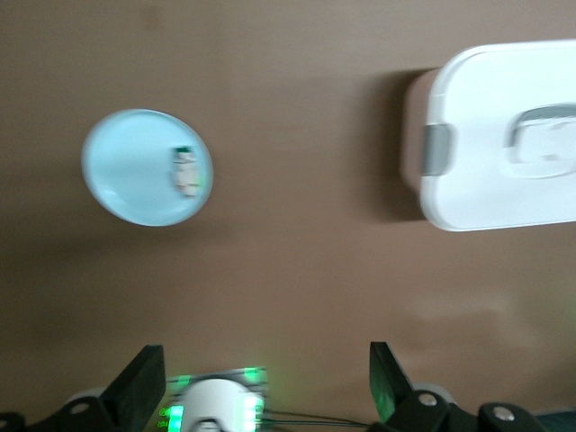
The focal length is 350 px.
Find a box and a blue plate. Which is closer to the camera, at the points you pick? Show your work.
Box: at (505, 135), depth ~ 44.3 cm
Blue plate: at (126, 170), depth ~ 54.8 cm
Comparison: 44.3 < 54.8
Closer to the camera: box
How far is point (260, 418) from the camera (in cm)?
77.2
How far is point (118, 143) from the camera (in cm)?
53.3
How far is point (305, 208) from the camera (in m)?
0.610
